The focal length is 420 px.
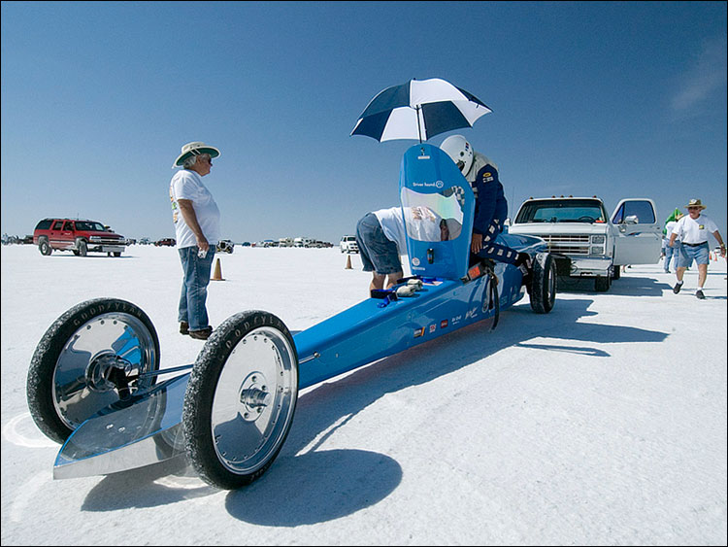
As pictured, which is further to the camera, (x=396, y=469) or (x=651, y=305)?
(x=651, y=305)

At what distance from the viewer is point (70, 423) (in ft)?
6.47

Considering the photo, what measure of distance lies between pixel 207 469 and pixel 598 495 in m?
1.52

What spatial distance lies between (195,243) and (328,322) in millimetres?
1854

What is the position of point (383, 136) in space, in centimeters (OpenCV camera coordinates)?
(28, -191, 590)

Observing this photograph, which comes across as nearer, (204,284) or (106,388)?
(106,388)

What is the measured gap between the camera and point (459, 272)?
404 cm

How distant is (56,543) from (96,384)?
86cm

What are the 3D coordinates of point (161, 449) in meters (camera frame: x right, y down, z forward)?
(-0.81, 0.70, 1.69)

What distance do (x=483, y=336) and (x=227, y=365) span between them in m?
3.42

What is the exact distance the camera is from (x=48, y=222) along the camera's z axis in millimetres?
22609

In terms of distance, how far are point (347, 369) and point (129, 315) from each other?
1310 millimetres

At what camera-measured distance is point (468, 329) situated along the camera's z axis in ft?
15.9

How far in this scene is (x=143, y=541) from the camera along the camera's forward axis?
142 cm

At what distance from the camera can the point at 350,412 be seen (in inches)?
100.0

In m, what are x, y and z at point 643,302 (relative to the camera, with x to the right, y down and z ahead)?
(4.66, 0.49, 7.07)

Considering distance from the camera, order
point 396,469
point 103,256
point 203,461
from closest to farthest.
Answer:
point 203,461, point 396,469, point 103,256

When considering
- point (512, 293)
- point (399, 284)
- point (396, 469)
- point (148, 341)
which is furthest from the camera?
point (512, 293)

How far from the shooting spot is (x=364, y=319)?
2912mm

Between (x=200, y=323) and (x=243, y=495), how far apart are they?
107 inches

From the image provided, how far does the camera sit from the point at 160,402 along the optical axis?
200 centimetres

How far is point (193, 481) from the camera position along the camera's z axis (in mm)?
1793

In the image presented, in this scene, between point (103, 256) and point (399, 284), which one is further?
point (103, 256)
